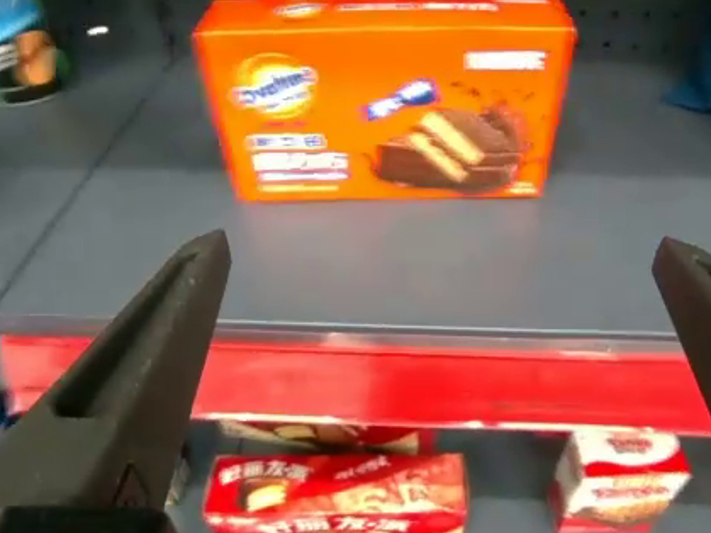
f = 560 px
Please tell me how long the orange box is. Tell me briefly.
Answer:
close to 17.7 cm
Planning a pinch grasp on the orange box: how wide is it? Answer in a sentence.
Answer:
I'd estimate 10.1 cm.
